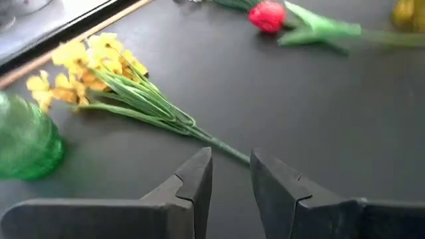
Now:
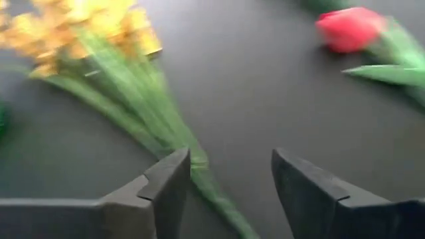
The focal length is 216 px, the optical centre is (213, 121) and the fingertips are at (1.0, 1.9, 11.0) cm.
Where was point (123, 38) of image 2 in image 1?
[123, 70]
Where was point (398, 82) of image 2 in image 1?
[313, 39]
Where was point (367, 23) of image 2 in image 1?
[277, 8]
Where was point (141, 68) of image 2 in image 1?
[139, 83]
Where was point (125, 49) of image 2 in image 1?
[126, 74]
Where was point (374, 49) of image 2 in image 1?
[289, 23]
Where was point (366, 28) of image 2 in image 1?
[277, 11]
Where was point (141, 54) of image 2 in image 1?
[138, 76]
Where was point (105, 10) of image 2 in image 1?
[106, 58]
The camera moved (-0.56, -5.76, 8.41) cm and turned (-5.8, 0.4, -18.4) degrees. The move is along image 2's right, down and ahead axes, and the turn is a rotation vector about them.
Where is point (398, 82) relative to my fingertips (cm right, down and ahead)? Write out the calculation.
Match in image 1: (313, 39)
Lens distortion: small
With the camera's turn undone = (313, 39) rotated by (5.8, -0.4, 18.4) degrees = (340, 51)
Disparity in x = 340 - 398 = -58 px
Pixels from centre = 340 - 213 = 127 px
Depth = (focal length * move right - pixels from centre * move ahead) / disparity = (216 * (-0.56) - 127 * 8.41) / (-58) = (-120.96 - 1068.07) / (-58) = -1189.03 / (-58) = 20.5 cm
Right of the camera = (x - centre x) * depth / focal length = (398 - 213) * 20.5 / 216 = 17.6 cm
Down from the camera = (y - centre y) * depth / focal length = (82 - 121) * 20.5 / 216 = -3.7 cm
Offset = (right, down, depth) - fingertips = (17.6, -3.7, 20.5) - (1.0, 1.9, 11.0) = (16.6, -5.6, 9.5) cm
Between the fingers? no
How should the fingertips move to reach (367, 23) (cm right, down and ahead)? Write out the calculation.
Match in image 1: (277, 8)
Lens distortion: small
With the camera's turn undone = (277, 8) rotated by (5.8, -0.4, 18.4) degrees = (317, 7)
Disparity in x = 317 - 367 = -50 px
Pixels from centre = 317 - 213 = 104 px
Depth = (focal length * move right - pixels from centre * move ahead) / disparity = (216 * (-0.56) - 104 * 8.41) / (-50) = (-120.96 - 874.64) / (-50) = -995.6 / (-50) = 19.9 cm
Right of the camera ~ 14.4 cm
Down from the camera ~ -9.1 cm
Offset = (right, down, depth) - fingertips = (14.4, -9.1, 19.9) - (1.0, 1.9, 11.0) = (13.4, -11.0, 8.9) cm
Between the fingers? no
